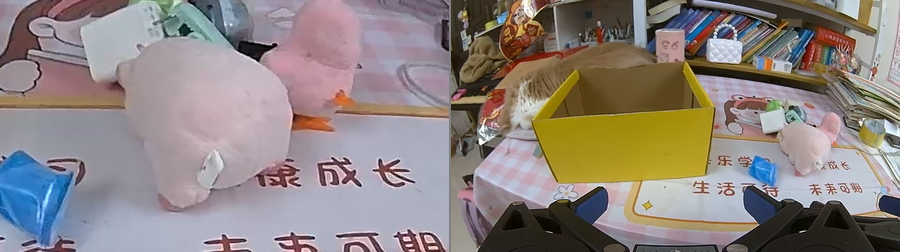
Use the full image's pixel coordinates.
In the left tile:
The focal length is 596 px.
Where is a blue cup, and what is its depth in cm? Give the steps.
Location: (24, 197)
Edge pixels: (12, 224), (38, 161)
Apparent size = √((38 − 12)² + (224 − 161)²) = 68 px
Physical size ≈ 3.5 cm
Distance from the camera = focal length × physical size ÷ apparent size = 596 × 3.5 ÷ 68 = 30.7 cm
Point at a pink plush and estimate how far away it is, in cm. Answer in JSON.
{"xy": [205, 123], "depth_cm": 27.8}
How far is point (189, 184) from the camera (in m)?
0.287
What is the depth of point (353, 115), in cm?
39.3
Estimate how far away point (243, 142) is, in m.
0.282
